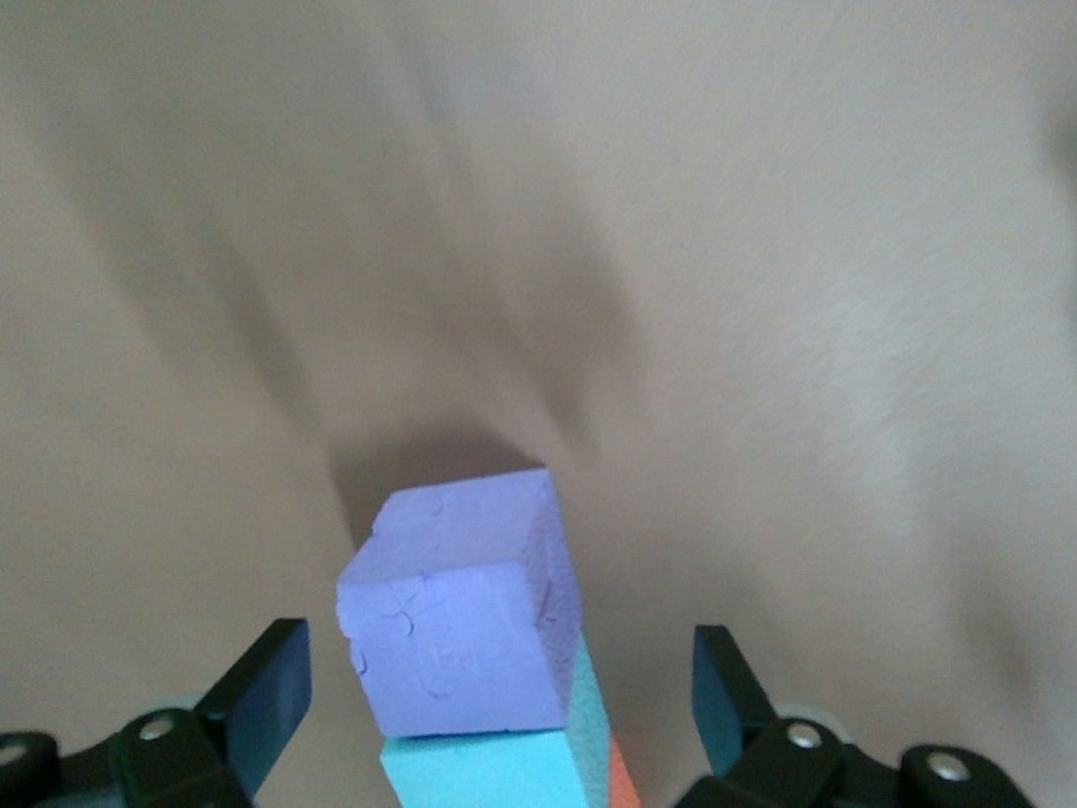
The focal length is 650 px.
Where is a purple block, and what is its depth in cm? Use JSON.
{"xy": [458, 601], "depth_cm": 18.2}
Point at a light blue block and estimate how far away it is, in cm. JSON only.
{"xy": [556, 766], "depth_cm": 19.8}
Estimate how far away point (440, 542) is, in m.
0.196
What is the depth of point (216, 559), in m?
0.263
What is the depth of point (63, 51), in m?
0.202
